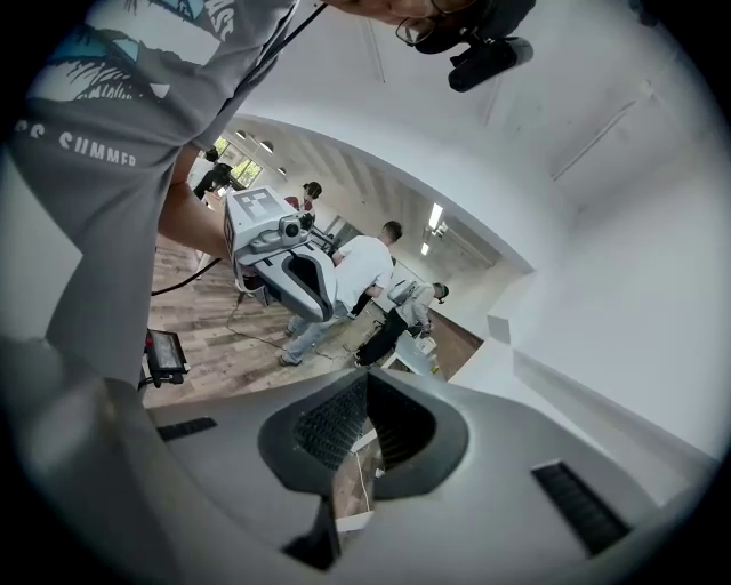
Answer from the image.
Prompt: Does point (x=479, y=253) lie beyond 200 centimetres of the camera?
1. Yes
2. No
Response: 1. Yes

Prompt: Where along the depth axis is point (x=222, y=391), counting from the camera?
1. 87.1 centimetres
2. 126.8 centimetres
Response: 1. 87.1 centimetres

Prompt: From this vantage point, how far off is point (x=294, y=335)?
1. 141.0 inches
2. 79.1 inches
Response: 2. 79.1 inches

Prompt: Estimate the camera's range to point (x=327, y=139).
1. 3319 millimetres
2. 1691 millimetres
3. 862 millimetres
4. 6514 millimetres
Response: 2. 1691 millimetres

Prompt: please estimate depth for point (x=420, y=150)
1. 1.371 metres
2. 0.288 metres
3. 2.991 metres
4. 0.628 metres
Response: 1. 1.371 metres

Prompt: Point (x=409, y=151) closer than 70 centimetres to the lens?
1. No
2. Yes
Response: 1. No

